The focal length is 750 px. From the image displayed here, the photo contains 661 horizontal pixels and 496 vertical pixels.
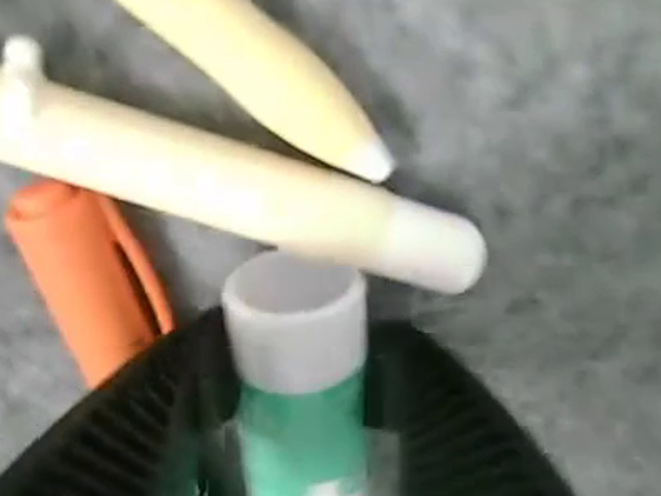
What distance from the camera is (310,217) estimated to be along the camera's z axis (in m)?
0.107

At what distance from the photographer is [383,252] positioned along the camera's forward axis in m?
0.110

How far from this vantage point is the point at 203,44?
0.095m

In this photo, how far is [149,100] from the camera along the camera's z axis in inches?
4.32

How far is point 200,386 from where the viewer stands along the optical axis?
10.9cm

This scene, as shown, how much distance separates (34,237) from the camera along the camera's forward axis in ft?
0.359

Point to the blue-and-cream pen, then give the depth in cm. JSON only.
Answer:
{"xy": [155, 155], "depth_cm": 10.3}

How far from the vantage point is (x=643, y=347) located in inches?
4.91

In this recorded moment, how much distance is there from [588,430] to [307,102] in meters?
0.078

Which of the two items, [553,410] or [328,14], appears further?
[553,410]

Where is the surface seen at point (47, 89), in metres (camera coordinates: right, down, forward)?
(-0.039, -0.022, 0.102)

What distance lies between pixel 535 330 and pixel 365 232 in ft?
0.119

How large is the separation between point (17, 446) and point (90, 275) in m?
0.050

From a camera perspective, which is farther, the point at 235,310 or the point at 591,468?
the point at 591,468

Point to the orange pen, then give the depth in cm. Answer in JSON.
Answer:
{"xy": [90, 280], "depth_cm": 11.4}

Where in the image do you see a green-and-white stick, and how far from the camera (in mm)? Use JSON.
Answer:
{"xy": [298, 478], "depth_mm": 118}

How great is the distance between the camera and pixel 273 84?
3.82 inches

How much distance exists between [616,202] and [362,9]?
48 mm

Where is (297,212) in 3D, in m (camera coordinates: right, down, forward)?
(-0.005, -0.005, 0.106)

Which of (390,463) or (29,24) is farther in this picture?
(390,463)
